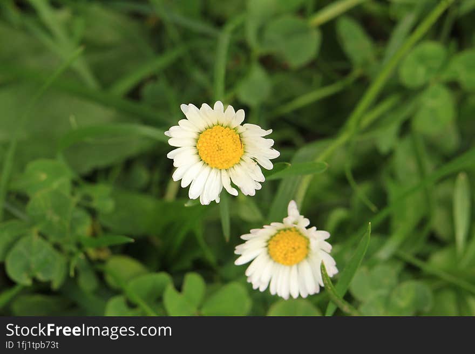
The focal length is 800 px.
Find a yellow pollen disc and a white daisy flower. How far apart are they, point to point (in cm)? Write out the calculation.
Yellow pollen disc: at (220, 147), depth ≈ 14.6 cm
White daisy flower: at (219, 151), depth ≈ 14.6 cm
Gap in the image plane ≈ 0.1 cm
Depth gap = 14.6 - 14.6 = 0.0 cm
Total distance = √(gap in the image plane² + depth gap²) = √(0.1² + 0.0²) = 0.1 cm
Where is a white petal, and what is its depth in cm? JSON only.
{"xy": [198, 183], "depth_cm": 14.7}
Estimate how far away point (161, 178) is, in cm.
20.4
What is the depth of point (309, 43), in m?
0.196
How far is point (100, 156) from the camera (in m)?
0.197
